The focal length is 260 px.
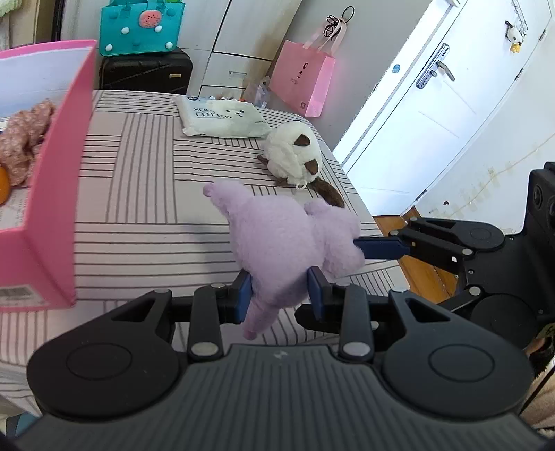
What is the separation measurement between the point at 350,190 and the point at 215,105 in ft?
0.82

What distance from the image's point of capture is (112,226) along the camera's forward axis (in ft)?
0.67

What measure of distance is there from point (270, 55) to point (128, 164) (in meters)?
1.17

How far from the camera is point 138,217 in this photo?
222mm

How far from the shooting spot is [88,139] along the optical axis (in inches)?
9.69

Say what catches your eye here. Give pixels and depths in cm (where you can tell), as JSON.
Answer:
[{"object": "pink cloth", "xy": [24, 138]}, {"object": "white door", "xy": [433, 103], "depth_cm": 86.9}, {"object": "teal bag", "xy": [142, 25], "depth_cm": 58.9}, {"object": "purple plush toy", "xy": [277, 239], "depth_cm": 15.1}, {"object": "pink paper bag", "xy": [301, 80], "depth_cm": 92.6}, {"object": "bed", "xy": [138, 194], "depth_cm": 23.7}]

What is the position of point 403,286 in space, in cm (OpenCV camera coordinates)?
(17.0, 9.8, 31.6)

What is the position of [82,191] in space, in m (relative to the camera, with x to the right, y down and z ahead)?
(-0.200, -0.023, 0.206)

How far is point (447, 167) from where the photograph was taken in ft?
4.47

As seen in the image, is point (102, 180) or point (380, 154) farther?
point (380, 154)

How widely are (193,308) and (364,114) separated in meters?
0.91

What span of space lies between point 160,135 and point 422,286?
1.55 meters

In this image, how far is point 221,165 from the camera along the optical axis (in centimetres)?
31.6

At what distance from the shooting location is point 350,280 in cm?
28.3

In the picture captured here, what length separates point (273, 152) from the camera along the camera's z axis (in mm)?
313

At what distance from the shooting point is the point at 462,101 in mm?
904

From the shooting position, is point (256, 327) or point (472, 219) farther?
point (472, 219)

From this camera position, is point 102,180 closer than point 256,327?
No
